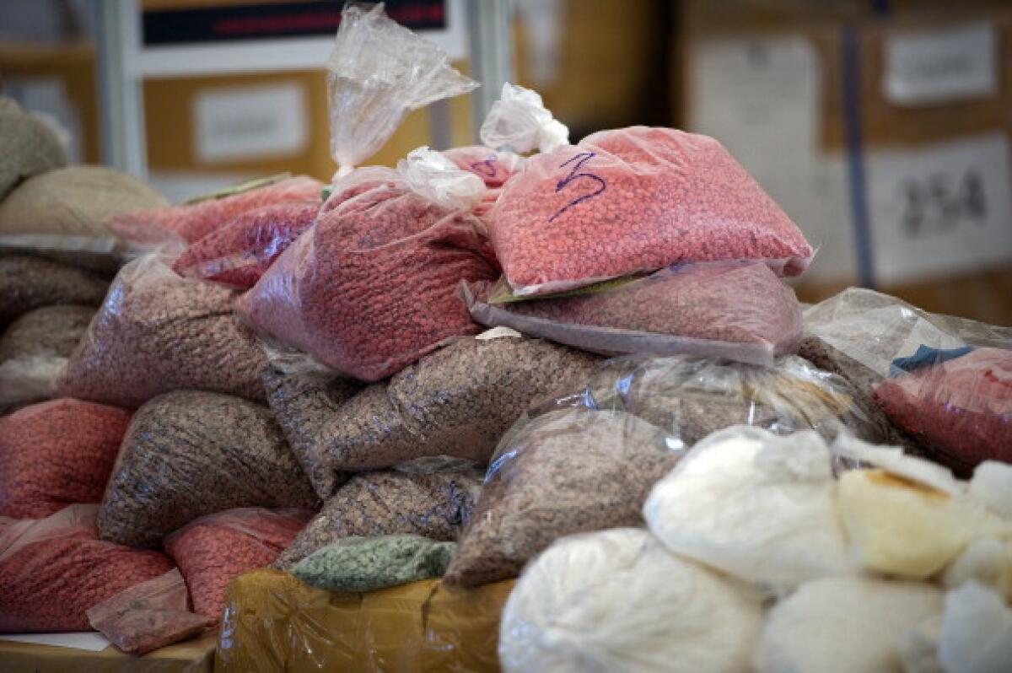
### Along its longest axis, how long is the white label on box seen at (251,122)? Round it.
Around 0.2 metres

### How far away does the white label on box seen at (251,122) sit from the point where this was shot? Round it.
Around 3.1 metres

